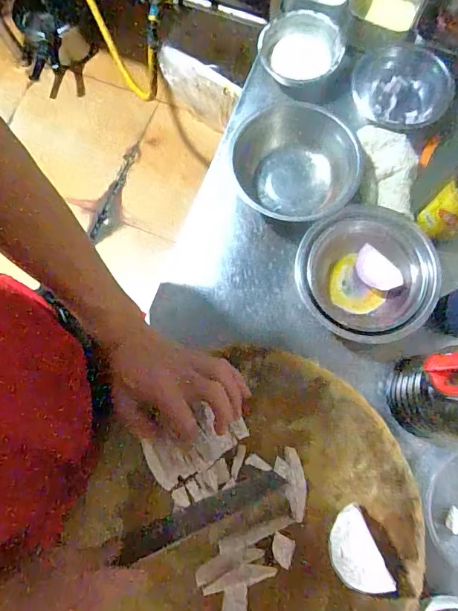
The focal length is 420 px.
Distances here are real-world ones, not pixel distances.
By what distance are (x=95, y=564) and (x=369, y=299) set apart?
0.470 metres

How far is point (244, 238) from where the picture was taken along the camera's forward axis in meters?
0.629

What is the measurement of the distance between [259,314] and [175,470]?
0.249 metres

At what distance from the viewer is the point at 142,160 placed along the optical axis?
163.2cm

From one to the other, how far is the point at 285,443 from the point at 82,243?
30.6 centimetres

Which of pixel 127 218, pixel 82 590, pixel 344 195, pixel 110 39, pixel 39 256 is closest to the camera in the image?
pixel 39 256

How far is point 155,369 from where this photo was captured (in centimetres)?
44.8

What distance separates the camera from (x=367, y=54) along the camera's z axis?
687mm

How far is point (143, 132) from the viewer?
1.719 m

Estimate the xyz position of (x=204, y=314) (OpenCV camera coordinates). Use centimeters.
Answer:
(-3.6, 1.2, 61.9)

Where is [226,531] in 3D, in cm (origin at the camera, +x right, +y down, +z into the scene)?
(-0.3, 24.4, 45.7)

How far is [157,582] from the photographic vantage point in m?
0.454

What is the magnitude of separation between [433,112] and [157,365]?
0.556 meters

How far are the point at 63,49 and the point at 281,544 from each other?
1900 millimetres

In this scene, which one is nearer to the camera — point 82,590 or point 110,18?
point 82,590

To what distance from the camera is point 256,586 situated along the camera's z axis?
44.5cm

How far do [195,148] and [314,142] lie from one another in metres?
1.250

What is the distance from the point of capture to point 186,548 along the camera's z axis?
0.458 meters

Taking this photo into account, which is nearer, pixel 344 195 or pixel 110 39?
pixel 344 195

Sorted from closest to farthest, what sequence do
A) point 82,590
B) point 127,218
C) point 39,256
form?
point 39,256 → point 82,590 → point 127,218

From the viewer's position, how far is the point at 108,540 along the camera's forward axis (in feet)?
1.487

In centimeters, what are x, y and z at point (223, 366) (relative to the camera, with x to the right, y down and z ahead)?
(-0.6, 6.6, 45.9)

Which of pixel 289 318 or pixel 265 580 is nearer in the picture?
pixel 265 580
